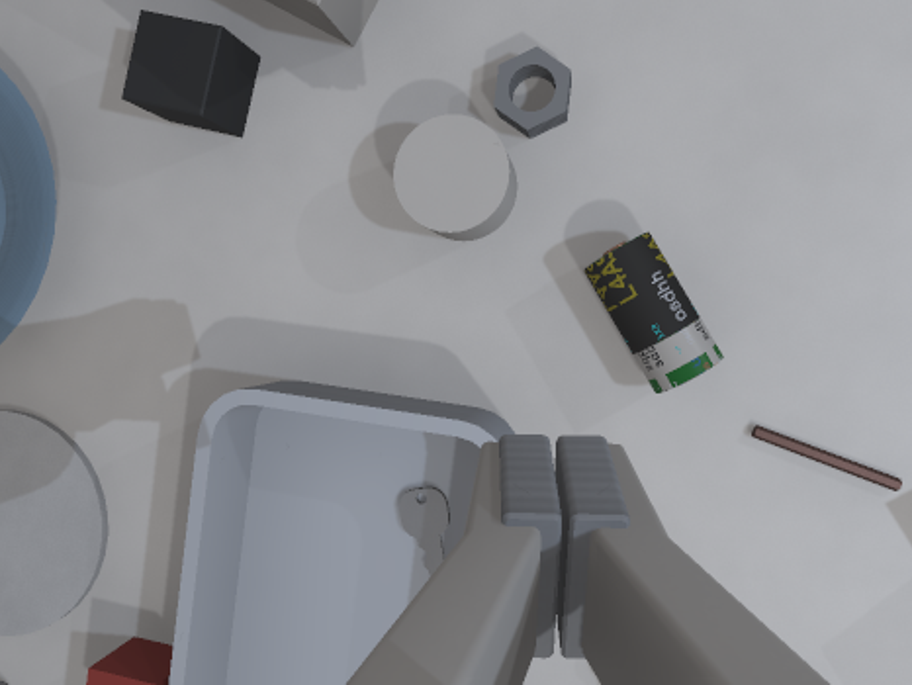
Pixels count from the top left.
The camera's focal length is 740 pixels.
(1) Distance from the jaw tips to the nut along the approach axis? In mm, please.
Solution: around 193 mm
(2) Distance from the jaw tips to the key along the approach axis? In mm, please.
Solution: around 140 mm
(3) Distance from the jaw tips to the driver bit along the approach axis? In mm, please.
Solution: around 134 mm
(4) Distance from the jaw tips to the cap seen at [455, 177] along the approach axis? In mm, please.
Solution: around 162 mm
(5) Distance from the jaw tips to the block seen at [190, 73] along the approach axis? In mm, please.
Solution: around 185 mm
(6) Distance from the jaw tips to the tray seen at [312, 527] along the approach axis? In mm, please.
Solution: around 147 mm
